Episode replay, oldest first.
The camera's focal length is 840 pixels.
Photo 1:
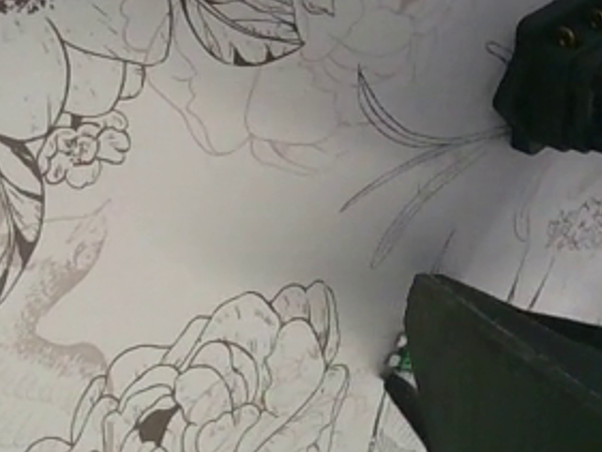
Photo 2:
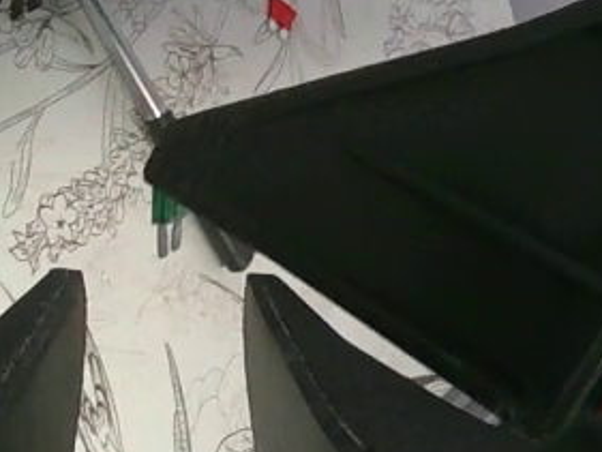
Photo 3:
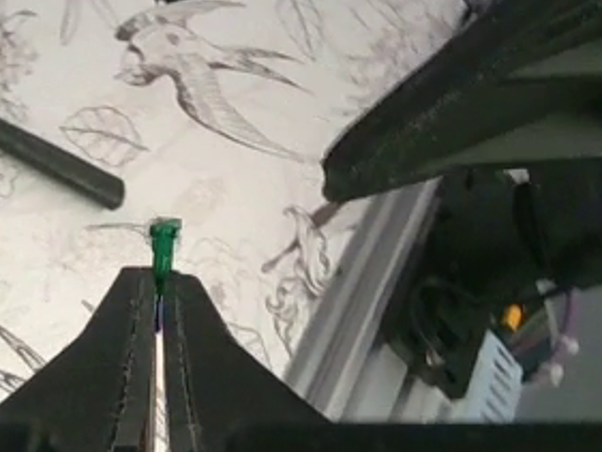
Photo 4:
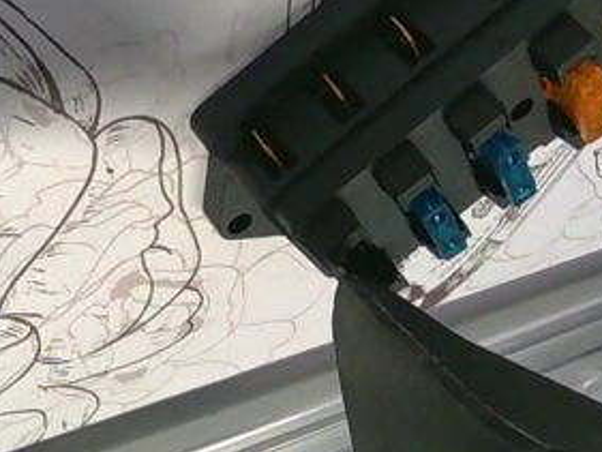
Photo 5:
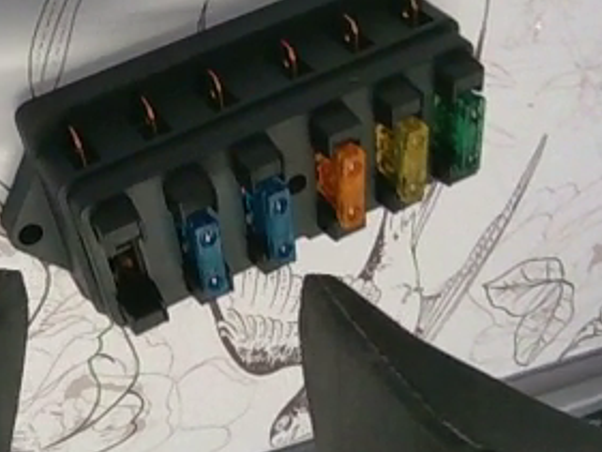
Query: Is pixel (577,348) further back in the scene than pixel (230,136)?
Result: yes
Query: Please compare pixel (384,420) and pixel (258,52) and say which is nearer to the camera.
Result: Pixel (384,420) sits closer.
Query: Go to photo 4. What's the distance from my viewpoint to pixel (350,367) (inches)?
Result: Its depth is about 5.5 inches.
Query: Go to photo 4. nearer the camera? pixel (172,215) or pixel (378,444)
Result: Pixel (378,444), it seems.
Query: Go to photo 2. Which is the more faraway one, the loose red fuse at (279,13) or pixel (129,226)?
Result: The farther one is the loose red fuse at (279,13).
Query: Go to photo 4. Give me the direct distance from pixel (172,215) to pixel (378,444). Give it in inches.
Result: They're about 2.7 inches apart.
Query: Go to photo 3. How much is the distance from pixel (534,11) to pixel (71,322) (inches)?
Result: Close to 11.2 inches.
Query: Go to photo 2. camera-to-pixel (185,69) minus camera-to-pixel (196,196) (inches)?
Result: Around 9.2 inches deeper.
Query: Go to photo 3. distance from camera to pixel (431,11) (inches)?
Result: 26.6 inches, roughly.
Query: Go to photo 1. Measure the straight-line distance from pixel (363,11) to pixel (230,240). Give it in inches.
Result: 3.0 inches or so.
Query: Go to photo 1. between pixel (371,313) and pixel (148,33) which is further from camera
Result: Pixel (371,313) is further.
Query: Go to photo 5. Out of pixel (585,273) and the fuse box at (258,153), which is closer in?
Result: The fuse box at (258,153) is nearer the lens.
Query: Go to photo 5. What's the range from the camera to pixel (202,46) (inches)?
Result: Approximately 6.8 inches.
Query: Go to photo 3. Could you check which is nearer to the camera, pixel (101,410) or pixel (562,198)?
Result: It's pixel (101,410).
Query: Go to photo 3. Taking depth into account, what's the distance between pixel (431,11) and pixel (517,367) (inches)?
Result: approx 11.0 inches
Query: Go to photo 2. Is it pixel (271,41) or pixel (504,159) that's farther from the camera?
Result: Looks like pixel (271,41).
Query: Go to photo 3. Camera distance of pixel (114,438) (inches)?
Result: It's about 3.0 inches away.
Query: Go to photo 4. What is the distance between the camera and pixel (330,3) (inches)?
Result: The depth is 5.8 inches.
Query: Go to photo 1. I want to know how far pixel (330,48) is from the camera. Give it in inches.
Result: I'd estimate 9.4 inches.
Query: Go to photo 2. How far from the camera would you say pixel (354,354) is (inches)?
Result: Somewhere near 4.1 inches.
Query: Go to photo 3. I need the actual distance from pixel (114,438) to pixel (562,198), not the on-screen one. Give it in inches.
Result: I'd say 17.2 inches.
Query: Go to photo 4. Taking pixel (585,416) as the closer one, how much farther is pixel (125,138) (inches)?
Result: Estimated 2.3 inches.
